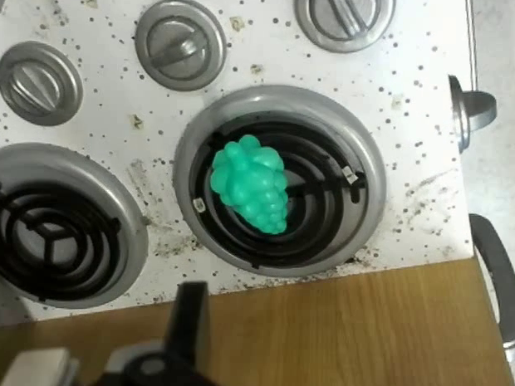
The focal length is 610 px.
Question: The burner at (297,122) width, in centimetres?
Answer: My estimate is 13.0 cm.

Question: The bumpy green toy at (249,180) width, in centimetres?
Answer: My estimate is 4.8 cm.

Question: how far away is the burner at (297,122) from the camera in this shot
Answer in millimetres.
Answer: It's 355 mm away.

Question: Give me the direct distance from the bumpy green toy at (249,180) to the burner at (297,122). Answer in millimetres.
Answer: I'd say 56 mm.

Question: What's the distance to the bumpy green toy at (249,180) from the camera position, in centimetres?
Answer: Looks like 32.1 cm.

